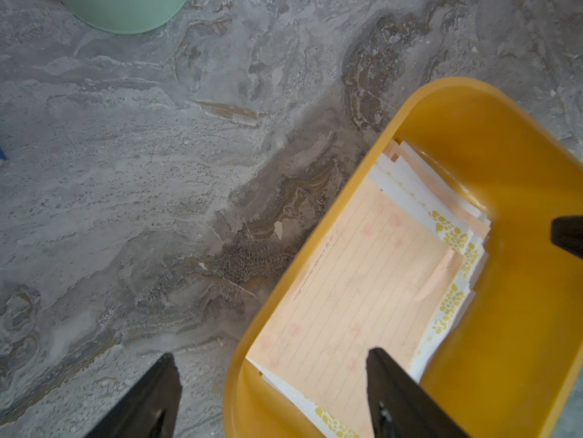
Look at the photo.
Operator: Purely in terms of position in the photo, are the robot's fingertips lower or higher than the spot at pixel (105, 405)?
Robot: Higher
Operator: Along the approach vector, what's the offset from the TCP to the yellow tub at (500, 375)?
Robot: 4.2cm
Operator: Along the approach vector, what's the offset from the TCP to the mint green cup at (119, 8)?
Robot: 14.9cm
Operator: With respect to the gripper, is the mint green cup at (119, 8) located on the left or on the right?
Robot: Left
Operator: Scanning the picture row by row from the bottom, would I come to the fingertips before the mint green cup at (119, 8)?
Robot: Yes
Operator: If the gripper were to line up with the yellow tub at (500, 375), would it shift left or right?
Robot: Right
